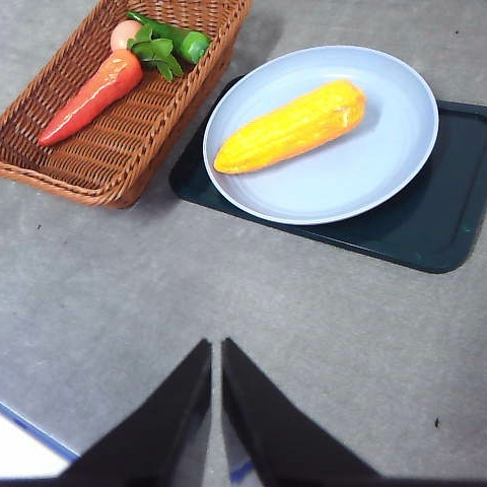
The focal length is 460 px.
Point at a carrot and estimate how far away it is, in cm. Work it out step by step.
Pixel: (89, 96)
Edge pixels: (59, 141), (135, 55)
Size in the image = sqrt((135 - 59)^2 + (141 - 55)^2) = 115 px
Real size ≈ 12.2 cm
Depth = focal length * real size / size in the image = 460 * 12.2 / 115 = 48.8 cm
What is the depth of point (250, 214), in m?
0.40
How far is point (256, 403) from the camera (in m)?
0.09
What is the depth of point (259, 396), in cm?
8.7
